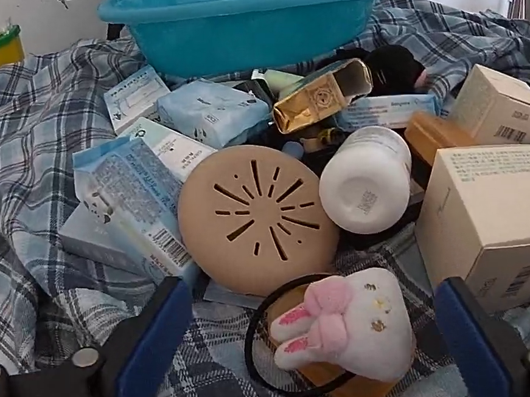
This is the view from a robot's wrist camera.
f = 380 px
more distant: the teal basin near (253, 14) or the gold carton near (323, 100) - the teal basin
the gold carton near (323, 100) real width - 0.9 in
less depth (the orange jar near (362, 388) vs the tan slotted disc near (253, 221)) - the orange jar
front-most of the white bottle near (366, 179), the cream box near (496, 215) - the cream box
